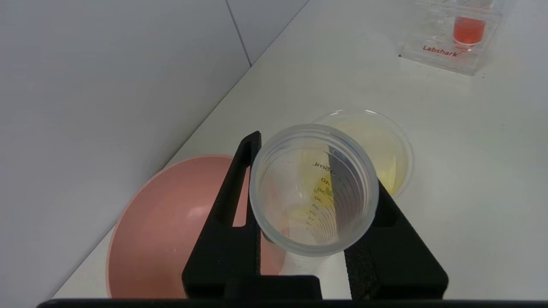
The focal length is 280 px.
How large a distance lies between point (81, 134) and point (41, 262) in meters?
0.134

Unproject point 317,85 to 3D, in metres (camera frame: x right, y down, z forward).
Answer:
(0.062, -0.087, 0.364)

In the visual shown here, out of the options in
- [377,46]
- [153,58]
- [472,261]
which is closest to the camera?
[472,261]

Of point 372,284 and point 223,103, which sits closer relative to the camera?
point 372,284

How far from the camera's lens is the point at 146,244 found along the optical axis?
0.252m

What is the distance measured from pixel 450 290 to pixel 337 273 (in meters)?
0.093

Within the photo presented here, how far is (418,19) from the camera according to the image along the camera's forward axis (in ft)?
1.041

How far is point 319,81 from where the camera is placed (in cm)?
36.7

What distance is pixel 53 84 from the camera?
210mm

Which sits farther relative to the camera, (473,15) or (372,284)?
(473,15)

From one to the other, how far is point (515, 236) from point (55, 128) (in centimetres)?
40.1

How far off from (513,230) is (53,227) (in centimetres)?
42.1

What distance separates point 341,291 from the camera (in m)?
0.248

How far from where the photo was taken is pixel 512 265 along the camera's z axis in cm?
22.8

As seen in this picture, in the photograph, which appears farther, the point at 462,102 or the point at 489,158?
the point at 462,102

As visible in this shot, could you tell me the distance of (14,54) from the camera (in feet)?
0.609

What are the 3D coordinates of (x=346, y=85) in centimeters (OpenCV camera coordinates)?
(9.7, -8.5, 35.5)

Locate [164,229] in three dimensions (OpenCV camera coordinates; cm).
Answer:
(-10.3, 7.5, 26.7)

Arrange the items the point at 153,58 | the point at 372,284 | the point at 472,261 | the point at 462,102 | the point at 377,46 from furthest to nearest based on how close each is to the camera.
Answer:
the point at 377,46
the point at 462,102
the point at 153,58
the point at 472,261
the point at 372,284

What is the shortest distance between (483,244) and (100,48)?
36.9 cm

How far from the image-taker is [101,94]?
0.244 metres

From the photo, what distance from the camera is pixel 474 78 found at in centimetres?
32.2

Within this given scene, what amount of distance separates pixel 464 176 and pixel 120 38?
1.135 ft
